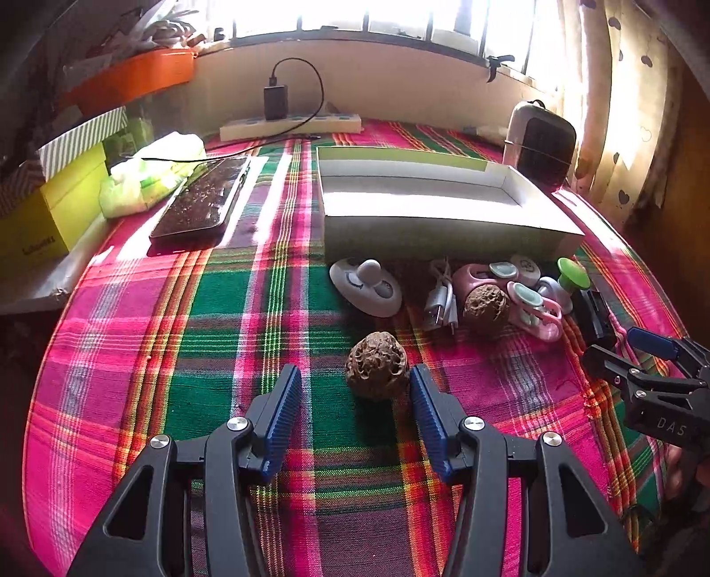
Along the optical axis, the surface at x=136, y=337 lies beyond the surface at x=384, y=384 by 2.2 cm.
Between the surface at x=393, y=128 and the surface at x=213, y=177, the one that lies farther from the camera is the surface at x=393, y=128.
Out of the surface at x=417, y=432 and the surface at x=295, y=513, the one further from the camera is the surface at x=417, y=432.
